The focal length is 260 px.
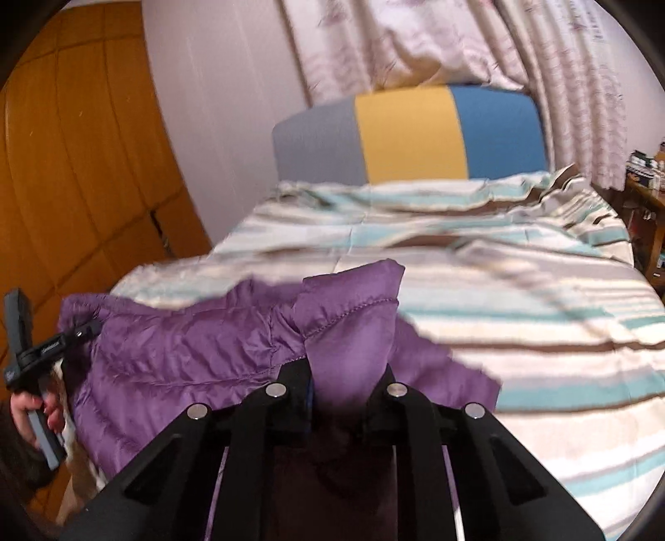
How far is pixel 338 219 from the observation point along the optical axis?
2.300 ft

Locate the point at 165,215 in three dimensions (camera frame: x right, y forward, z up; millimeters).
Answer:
(-1096, 1402, 423)

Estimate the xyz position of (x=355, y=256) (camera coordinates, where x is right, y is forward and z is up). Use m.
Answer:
(0.043, 0.461, 0.041)

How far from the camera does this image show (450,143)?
763 mm

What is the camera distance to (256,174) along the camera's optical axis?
1.377 meters

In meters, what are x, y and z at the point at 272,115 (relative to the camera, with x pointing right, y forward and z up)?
(-0.317, 1.137, 0.866)

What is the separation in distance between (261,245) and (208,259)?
0.150 metres

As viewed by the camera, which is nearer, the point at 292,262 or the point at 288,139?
the point at 292,262

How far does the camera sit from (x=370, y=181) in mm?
901

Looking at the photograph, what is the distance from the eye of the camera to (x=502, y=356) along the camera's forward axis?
23.0 centimetres

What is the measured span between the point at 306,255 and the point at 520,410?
45.4 cm

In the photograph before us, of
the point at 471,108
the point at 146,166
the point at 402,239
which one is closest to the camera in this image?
the point at 402,239

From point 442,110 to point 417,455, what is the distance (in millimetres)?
1018

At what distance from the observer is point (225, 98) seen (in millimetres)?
1114

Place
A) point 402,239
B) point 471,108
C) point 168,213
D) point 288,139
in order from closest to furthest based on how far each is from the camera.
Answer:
point 402,239, point 471,108, point 288,139, point 168,213

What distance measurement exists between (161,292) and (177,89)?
150.7cm

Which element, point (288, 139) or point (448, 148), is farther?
point (288, 139)

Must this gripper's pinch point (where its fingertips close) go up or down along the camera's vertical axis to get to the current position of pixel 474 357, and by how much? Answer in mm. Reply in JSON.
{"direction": "down", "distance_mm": 49}

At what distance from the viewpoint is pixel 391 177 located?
2.868ft

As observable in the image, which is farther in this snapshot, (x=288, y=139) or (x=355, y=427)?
(x=288, y=139)

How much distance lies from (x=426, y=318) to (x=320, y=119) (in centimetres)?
89.2

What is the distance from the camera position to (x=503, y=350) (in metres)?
0.236

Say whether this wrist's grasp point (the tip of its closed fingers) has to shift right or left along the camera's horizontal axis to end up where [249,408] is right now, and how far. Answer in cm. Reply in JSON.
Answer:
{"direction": "left", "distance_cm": 2.5}

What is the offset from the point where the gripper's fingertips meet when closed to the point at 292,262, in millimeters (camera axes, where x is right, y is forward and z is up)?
(-78, 374, 69)

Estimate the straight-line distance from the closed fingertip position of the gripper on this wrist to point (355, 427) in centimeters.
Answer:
5.1

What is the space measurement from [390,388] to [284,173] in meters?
1.056

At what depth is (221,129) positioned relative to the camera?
1.243 meters
